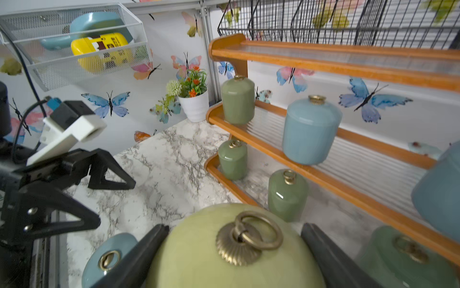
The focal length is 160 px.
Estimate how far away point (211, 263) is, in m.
0.06
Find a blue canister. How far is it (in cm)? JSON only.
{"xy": [313, 117], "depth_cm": 21.3}
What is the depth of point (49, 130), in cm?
20.9
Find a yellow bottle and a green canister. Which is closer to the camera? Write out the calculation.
Yellow bottle: pixel (94, 64), depth ~ 39.9 cm
Green canister: pixel (238, 92), depth ~ 32.1 cm
Depths: 32.1 < 39.9
Closer: green canister
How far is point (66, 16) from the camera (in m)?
0.40
